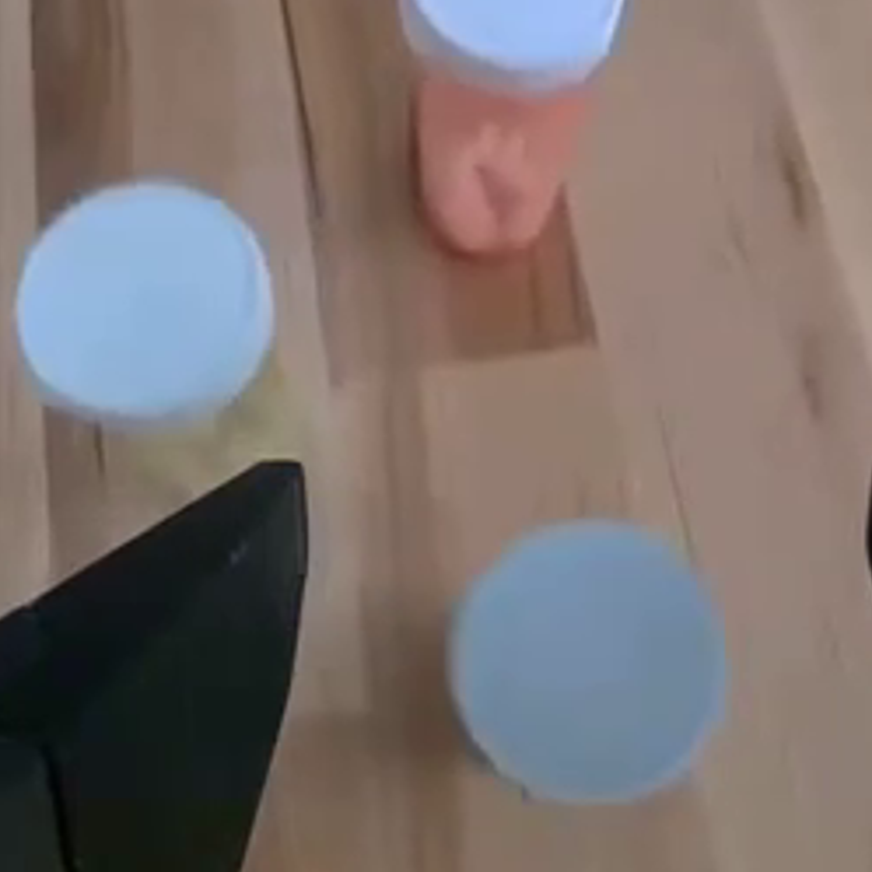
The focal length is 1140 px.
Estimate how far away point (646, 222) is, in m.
0.190
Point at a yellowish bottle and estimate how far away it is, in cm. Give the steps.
Position in the image: (155, 334)
Endpoints: (37, 385), (270, 298)
Apparent size = √((270 − 37)² + (385 − 298)²) = 249 px
Real size ≈ 2.4 cm
Distance = focal length × real size / apparent size = 1140 × 2.4 / 249 = 11.0 cm
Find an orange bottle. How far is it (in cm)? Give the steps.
Position in the image: (502, 75)
Endpoints: (407, 38), (586, 100)
Apparent size = √((586 − 407)² + (100 − 38)²) = 189 px
Real size ≈ 2.3 cm
Distance = focal length × real size / apparent size = 1140 × 2.3 / 189 = 13.9 cm
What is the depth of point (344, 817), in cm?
15.5
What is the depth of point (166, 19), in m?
0.198
